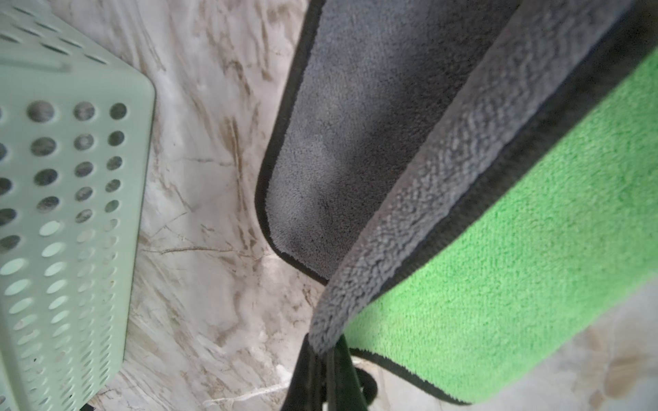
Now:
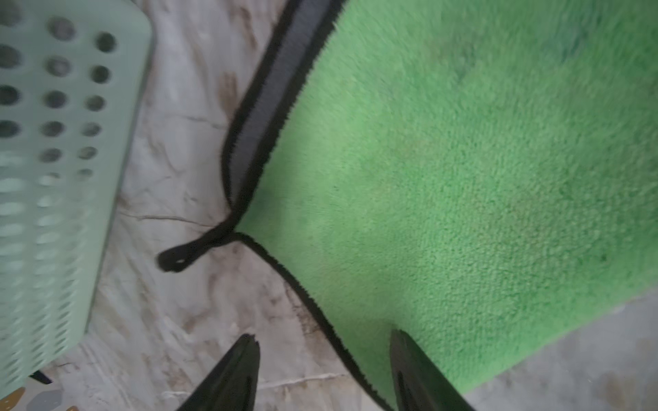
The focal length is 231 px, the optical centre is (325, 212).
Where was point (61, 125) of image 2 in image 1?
[90, 189]
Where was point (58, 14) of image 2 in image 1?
[81, 100]
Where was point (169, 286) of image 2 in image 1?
[198, 308]
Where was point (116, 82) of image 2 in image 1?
[128, 141]
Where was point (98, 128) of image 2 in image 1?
[118, 183]
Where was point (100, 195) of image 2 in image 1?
[124, 238]
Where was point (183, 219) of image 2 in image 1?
[203, 248]
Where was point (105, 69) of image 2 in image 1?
[119, 133]
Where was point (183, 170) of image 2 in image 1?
[197, 206]
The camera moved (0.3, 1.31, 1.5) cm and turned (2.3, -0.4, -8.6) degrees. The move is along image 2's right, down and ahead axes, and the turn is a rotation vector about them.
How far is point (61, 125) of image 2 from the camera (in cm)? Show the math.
Same point in image 1: (90, 189)
Lens distortion: small
With the camera's turn undone = (90, 189) rotated by (-2.3, 0.4, 8.6) degrees = (100, 164)
Disparity in x = 100 − 61 = 39 px
Pixels from centre = 100 − 325 = -225 px
Depth = (focal length × move right − pixels from centre × move ahead) ÷ disparity = (231 × 0.3 − (-225) × 1.5) ÷ 39 = (69.3 − (-337.5)) ÷ 39 = 406.8 ÷ 39 = 10.4 cm
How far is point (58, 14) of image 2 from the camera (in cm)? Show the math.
Same point in image 1: (81, 100)
Lens distortion: small, but non-square pixels can throw off triangulation
Depth by eye ≈ 8.3 cm
